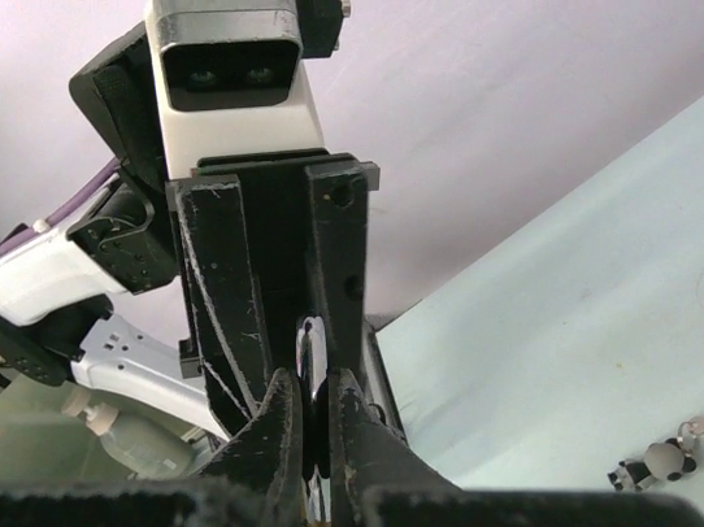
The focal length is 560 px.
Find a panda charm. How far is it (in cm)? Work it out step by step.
Location: (666, 461)
Edge pixels: (610, 478), (690, 454)
Apparent size = √((690 − 610)² + (478 − 454)²) = 84 px
True size ≈ 5.8 cm
Depth = focal length × true size ÷ apparent size = 560 × 5.8 ÷ 84 = 38.7 cm
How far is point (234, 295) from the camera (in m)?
0.189
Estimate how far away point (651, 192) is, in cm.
60.0
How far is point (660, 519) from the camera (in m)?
0.033
